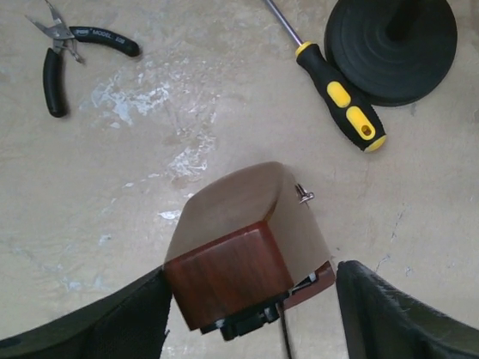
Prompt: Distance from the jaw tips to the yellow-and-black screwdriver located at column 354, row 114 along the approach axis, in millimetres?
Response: About 163 millimetres

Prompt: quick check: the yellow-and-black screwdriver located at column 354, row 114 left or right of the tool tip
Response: Right

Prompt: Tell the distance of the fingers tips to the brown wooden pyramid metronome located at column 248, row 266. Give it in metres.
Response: About 0.031 metres

